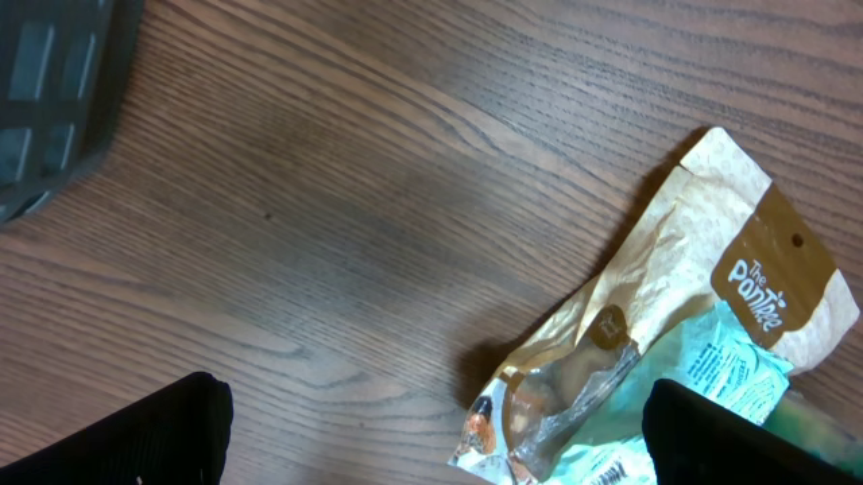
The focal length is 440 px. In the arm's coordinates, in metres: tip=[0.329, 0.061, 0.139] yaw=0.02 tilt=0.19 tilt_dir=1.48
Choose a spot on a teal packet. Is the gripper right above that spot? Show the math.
Teal packet: pixel (705, 356)
Where the gripper would land: (425, 235)
Error right in the picture ≈ 0.128 m
Error up in the picture ≈ -0.043 m
Picture right, in the arm's axes = (cos(yaw), sin(yaw)) = (cos(0.02), sin(0.02)) = (1.000, 0.020)
Picture up, in the arm's axes = (-sin(yaw), cos(yaw)) = (-0.020, 1.000)
Move = error right × picture right + error up × picture up = 0.128 × (1.000, 0.020) + (-0.043) × (-0.020, 1.000) = (0.129, -0.040) m
Target = tip + move = (0.329, 0.061) + (0.129, -0.040) = (0.458, 0.021) m
Distance to move = √(0.129² + (-0.040)²) = 0.135 m
Lined up (within 0.02 m)? 0.135 ≥ 0.02, so no
